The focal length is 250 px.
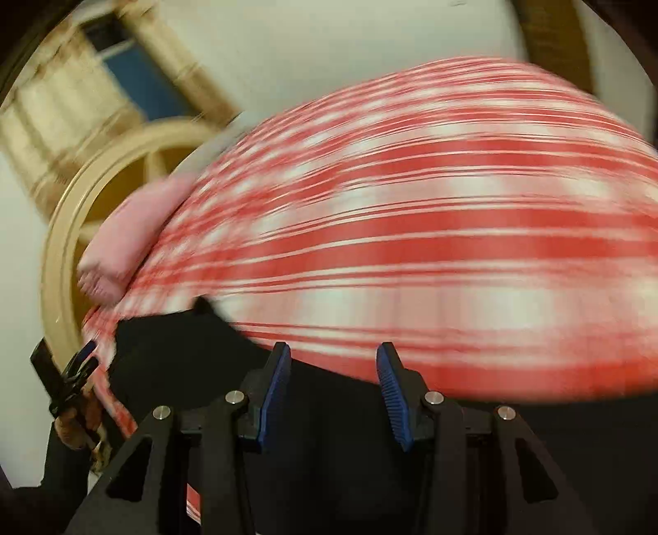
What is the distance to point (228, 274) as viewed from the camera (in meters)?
0.381

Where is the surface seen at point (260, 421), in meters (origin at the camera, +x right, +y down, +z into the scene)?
(-0.021, 0.042, 0.067)

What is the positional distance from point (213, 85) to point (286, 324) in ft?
6.377

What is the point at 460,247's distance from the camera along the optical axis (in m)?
0.219

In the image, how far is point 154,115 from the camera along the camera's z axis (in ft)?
3.558

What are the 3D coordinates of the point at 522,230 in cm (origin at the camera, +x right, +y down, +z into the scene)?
(19.0, -5.2, 19.4)

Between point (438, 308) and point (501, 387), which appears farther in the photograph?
point (438, 308)

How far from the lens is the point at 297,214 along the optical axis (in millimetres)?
392

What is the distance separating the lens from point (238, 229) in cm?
45.8

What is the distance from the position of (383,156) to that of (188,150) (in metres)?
1.480

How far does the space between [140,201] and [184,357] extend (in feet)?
2.565

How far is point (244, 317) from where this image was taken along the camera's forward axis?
30.4 cm

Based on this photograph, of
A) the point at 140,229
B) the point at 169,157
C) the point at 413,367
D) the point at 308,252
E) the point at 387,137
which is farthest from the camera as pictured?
the point at 169,157

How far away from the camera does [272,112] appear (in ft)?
5.871

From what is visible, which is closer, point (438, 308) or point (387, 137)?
point (438, 308)

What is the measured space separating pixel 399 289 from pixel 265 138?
0.958 metres

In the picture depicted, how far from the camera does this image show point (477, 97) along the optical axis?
0.401m

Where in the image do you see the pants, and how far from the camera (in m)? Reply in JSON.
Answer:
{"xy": [185, 358], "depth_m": 0.272}
